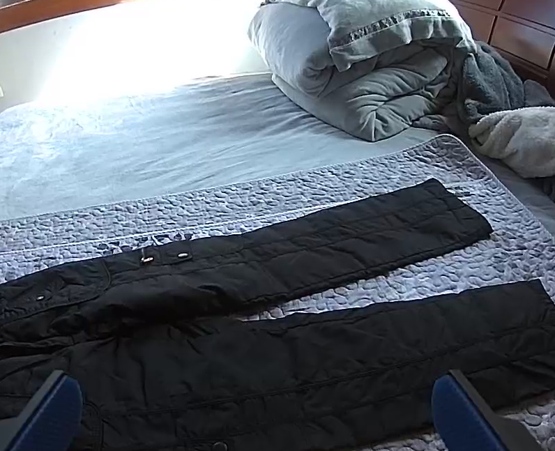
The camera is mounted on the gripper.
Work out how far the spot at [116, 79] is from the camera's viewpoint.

207.2 cm

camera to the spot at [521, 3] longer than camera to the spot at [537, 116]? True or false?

true

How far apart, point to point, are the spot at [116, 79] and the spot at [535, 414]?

226.0 cm

